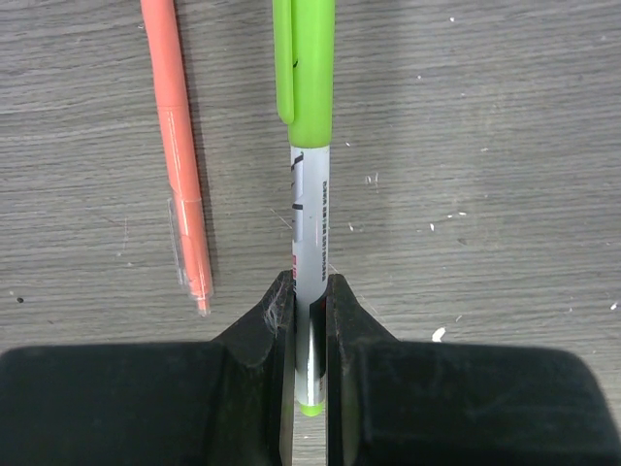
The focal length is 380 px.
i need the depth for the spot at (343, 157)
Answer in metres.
approximately 0.153 metres
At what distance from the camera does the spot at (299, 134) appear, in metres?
approximately 0.089 metres
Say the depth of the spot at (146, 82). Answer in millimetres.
approximately 146 millimetres
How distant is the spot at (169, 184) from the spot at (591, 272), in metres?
approximately 0.188 metres
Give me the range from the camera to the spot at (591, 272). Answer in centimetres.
approximately 16.6 centimetres
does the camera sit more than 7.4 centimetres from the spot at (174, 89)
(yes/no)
yes
